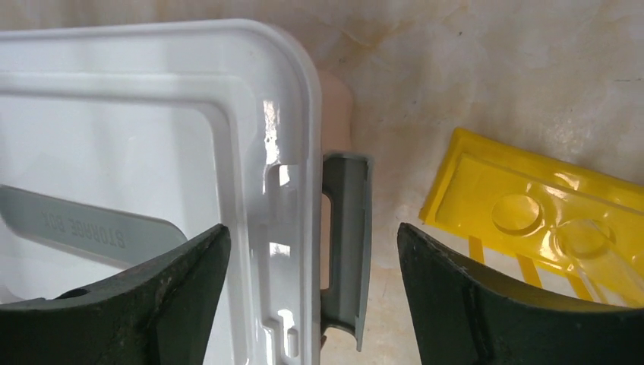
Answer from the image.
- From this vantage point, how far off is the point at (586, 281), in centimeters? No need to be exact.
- approx. 16 centimeters
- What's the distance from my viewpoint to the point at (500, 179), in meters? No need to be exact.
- approx. 0.16 meters
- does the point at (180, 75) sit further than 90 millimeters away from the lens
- yep
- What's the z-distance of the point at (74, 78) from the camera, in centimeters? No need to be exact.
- approx. 16 centimeters
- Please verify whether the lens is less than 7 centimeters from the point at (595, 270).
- nope
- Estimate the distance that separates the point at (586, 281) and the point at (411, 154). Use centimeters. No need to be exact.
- approx. 14 centimeters
